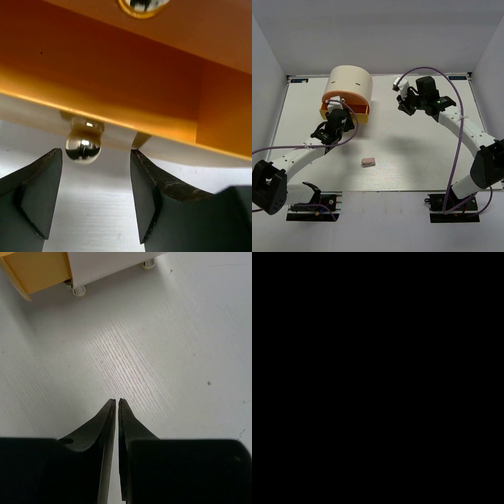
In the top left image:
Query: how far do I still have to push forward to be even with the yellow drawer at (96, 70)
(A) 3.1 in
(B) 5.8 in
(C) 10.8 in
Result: A
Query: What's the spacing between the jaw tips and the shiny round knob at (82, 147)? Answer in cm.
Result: 2.4 cm.
